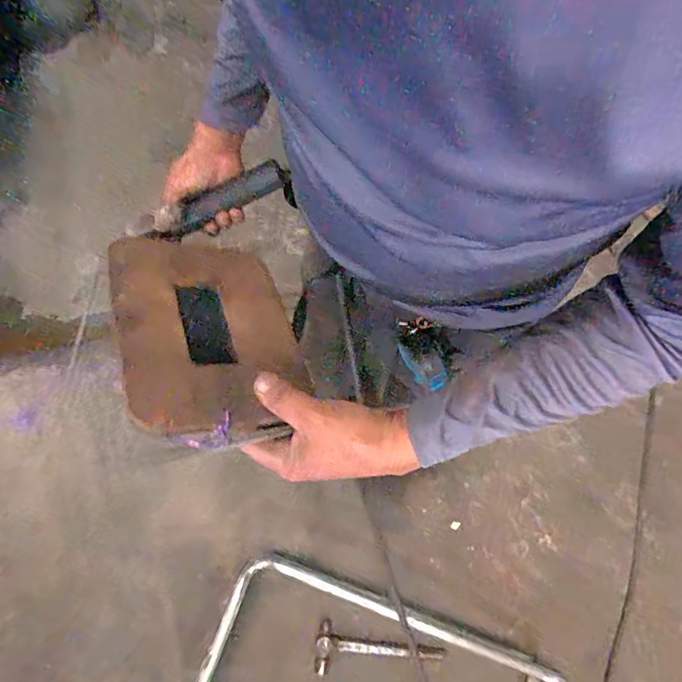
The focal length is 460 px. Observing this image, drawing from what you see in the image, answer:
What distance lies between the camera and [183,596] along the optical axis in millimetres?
1165

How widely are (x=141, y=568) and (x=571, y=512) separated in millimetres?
1188

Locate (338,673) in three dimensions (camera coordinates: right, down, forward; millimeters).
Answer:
(-5, 811, 1115)

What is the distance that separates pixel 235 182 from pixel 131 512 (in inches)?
37.16

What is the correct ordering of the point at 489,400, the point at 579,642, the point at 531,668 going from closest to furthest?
1. the point at 489,400
2. the point at 531,668
3. the point at 579,642

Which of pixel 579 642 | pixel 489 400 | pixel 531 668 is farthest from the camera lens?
pixel 579 642

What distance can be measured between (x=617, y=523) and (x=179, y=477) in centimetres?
124.2

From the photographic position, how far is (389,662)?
1.138m

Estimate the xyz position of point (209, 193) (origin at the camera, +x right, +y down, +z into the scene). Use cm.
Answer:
(-17.3, -19.3, 59.8)

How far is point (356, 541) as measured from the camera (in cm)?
120.3

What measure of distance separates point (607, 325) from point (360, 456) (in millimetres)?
210

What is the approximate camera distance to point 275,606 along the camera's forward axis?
1149 millimetres

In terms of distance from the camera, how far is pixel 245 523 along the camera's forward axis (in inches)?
47.51

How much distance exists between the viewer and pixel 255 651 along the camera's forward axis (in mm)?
1090

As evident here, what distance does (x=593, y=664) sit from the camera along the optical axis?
1.159 meters

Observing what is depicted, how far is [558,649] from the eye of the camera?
3.862ft

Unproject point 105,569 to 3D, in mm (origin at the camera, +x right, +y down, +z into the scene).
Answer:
(-569, 552, 1104)

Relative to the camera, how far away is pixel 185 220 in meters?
0.588

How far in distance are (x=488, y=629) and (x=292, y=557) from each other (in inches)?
21.27

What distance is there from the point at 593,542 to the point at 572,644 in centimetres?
27.1

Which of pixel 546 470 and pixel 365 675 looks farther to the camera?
pixel 546 470

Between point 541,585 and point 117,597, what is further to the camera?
point 541,585
